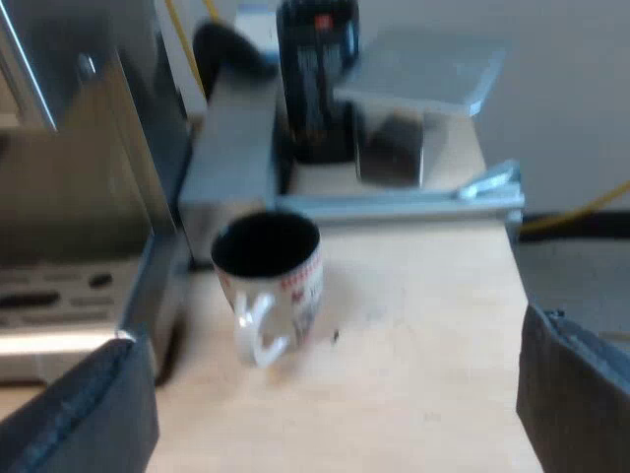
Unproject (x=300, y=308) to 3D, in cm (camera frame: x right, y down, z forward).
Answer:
(-1.7, 4.6, 44.6)

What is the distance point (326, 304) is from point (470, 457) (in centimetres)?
18.2

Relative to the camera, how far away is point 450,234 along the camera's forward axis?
1.958 ft

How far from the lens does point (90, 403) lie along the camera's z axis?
78 millimetres

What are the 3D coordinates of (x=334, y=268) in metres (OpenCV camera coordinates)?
(0.010, 0.021, 0.575)

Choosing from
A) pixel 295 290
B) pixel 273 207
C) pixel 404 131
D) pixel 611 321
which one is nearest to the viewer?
pixel 295 290

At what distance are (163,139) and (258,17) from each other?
1.292 ft

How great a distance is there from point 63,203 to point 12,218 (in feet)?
0.160

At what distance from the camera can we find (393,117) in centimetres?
64.2

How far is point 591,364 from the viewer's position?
3.25 inches

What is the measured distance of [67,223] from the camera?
0.528 metres

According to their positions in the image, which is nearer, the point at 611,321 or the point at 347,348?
the point at 347,348

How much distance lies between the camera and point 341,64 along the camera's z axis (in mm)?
608

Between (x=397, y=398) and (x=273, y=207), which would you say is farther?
(x=273, y=207)

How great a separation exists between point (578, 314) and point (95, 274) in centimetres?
121.1

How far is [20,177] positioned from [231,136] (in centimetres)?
19.8

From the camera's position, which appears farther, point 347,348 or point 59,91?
point 347,348

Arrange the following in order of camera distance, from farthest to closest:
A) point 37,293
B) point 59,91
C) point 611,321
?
point 611,321
point 37,293
point 59,91

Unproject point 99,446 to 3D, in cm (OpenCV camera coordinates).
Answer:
(-2.9, 2.6, 8.0)

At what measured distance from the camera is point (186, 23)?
3.852 feet

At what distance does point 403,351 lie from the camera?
0.492 metres

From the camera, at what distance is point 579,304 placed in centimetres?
144.2

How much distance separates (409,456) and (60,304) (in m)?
0.292
